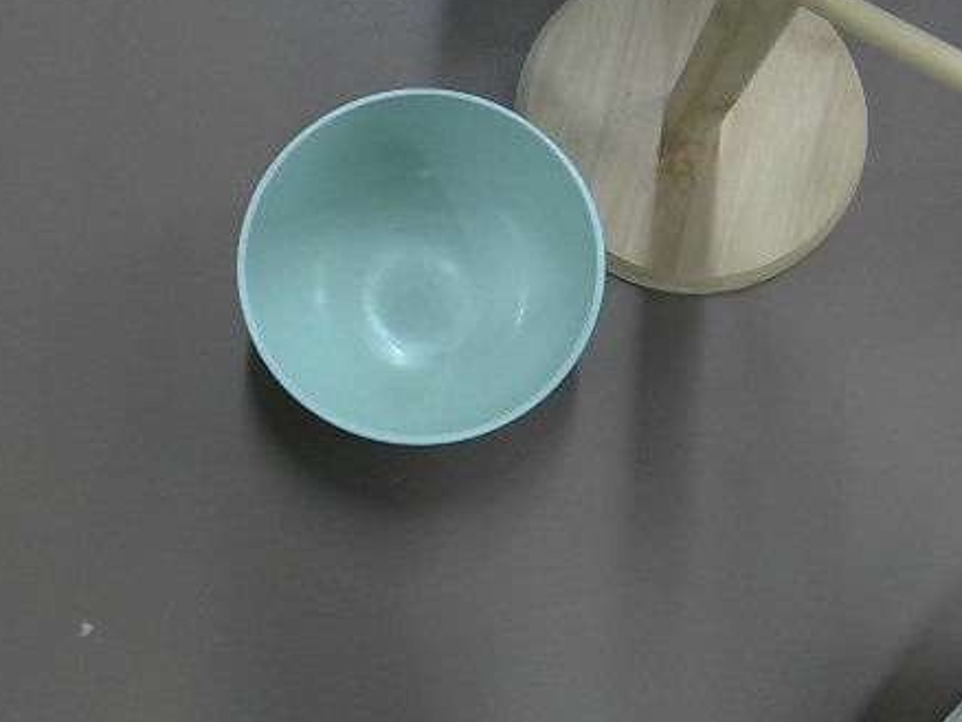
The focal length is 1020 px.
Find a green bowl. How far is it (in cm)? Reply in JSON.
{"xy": [420, 246], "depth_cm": 42.0}
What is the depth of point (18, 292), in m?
0.427
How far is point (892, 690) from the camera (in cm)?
40.0
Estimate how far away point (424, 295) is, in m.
0.418
